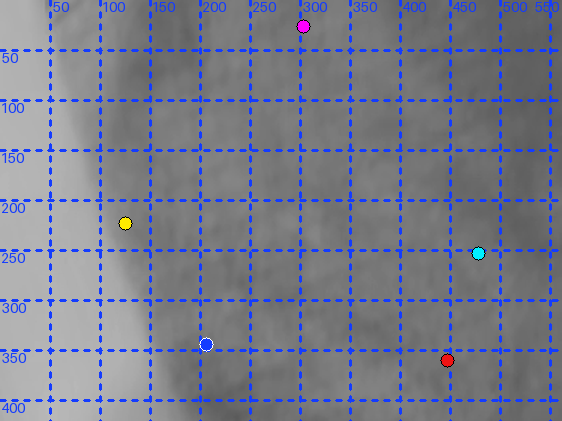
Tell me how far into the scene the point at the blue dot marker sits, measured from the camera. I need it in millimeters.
approx. 265 millimeters
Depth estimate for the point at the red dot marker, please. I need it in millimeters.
approx. 259 millimeters
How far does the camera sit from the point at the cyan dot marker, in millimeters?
approx. 268 millimeters
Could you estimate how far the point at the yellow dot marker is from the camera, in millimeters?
approx. 277 millimeters
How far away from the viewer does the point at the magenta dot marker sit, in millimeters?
approx. 298 millimeters
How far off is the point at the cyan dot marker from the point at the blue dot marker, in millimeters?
approx. 79 millimeters
